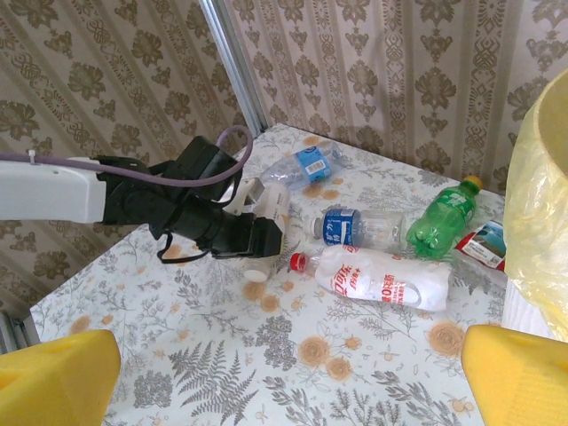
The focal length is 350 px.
The axial distance from the jaws to the green bottle is 14.2 inches.
I need to move sideways to line up with the green bottle, and the move is 8.4 inches right.
